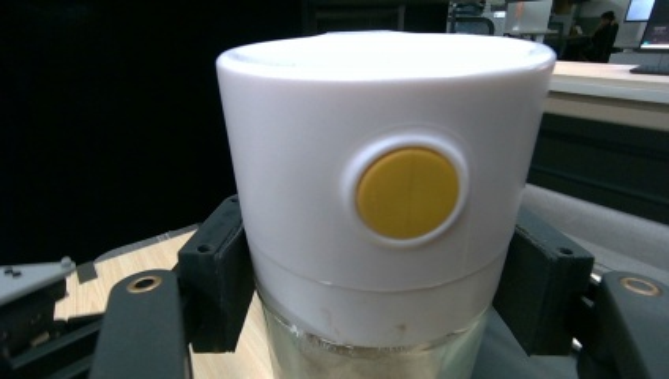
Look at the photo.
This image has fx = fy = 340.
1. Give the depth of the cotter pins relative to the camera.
cotter pins not found
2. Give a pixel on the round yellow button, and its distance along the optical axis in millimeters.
(409, 193), 49 millimetres
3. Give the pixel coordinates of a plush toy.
can't see any plush toy
